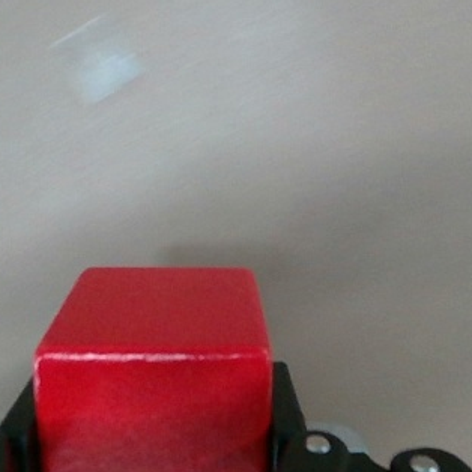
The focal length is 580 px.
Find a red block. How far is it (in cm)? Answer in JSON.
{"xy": [152, 361], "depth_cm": 11.5}
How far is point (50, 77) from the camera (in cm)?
23.2
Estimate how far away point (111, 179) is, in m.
0.232
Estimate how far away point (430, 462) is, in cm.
10.5
